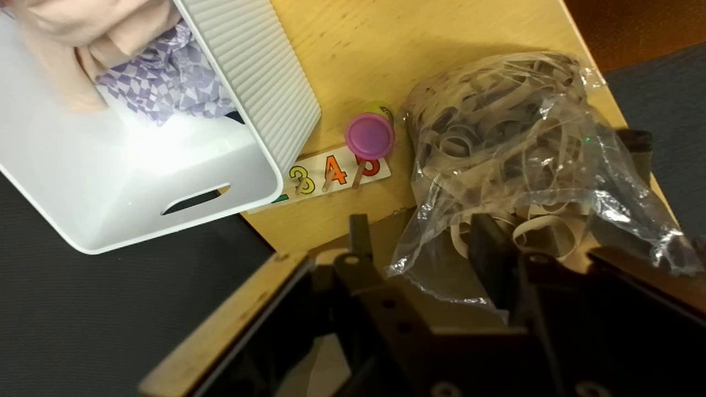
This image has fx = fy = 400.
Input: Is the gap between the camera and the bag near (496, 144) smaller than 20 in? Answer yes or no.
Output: Yes.
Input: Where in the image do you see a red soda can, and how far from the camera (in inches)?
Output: I can't answer that: there isn't a red soda can in the photo.
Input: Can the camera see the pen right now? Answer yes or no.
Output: No.
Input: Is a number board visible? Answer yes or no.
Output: Yes.
